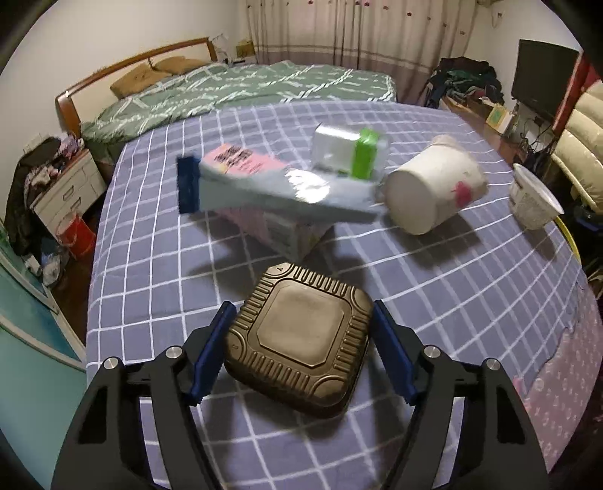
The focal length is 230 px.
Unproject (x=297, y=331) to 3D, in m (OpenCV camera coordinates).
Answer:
(-0.001, 0.034, 0.092)

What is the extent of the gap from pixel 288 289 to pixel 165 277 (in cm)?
9.8

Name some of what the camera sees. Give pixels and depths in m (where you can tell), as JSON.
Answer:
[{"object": "brown ribbed takeaway box", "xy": [300, 341], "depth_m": 0.089}, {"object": "white paper cup", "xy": [433, 189], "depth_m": 0.134}, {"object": "bench", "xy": [471, 294], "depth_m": 0.136}, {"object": "white bowl", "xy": [533, 204]}, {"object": "green band", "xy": [365, 154]}, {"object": "long silver-blue wrapper", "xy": [279, 192], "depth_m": 0.110}]

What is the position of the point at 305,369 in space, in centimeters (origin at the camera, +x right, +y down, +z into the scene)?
(0.2, 4.7, 8.2)

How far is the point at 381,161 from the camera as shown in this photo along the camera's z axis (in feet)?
0.624

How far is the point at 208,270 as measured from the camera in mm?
149

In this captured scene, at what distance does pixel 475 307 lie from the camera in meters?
0.129

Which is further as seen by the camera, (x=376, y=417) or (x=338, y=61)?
(x=338, y=61)

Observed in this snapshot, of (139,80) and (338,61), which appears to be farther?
(338,61)

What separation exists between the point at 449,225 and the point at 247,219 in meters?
0.174

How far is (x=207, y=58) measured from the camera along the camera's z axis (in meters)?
1.854

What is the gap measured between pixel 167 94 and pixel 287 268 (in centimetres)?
180.4

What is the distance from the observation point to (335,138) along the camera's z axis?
193 mm

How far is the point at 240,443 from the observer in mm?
84

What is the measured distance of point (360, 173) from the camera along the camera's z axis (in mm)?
197

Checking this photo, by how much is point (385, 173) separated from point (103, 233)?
11.82 inches

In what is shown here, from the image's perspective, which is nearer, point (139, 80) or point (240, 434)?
point (240, 434)

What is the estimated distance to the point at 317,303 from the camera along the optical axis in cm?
10.0
